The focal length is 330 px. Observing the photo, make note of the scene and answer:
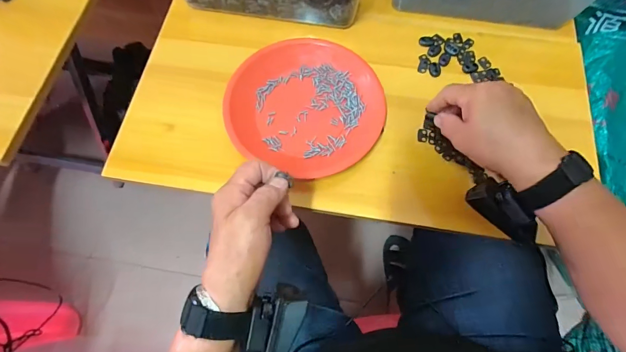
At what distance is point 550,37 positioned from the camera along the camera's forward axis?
18.54 inches

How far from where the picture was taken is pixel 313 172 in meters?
0.400

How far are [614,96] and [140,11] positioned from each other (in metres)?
1.037

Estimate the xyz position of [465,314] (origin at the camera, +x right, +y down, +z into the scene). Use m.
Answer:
(0.187, 0.170, 0.404)

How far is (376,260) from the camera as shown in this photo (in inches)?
32.90

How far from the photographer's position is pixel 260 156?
0.394 metres

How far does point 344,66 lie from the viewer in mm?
430

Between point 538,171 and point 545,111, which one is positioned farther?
point 545,111

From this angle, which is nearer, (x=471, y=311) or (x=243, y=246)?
(x=243, y=246)

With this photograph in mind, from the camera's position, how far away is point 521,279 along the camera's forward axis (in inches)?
15.05

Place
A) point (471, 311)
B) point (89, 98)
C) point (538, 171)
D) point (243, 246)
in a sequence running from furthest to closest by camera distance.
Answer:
point (89, 98) > point (471, 311) > point (538, 171) > point (243, 246)

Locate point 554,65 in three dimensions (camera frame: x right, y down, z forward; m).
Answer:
(0.329, -0.150, 0.448)

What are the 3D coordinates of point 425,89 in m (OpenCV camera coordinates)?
(0.149, -0.115, 0.438)

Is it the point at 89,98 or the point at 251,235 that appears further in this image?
the point at 89,98

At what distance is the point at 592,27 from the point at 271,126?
29.81 inches

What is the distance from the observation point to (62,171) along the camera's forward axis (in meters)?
0.891

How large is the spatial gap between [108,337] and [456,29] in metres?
0.990

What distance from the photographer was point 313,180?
398 millimetres

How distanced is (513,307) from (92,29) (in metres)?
0.913

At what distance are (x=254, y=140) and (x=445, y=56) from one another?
11.18 inches

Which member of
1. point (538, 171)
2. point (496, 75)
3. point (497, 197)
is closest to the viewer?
point (538, 171)

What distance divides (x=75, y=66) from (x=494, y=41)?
800 mm

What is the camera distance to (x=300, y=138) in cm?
41.4
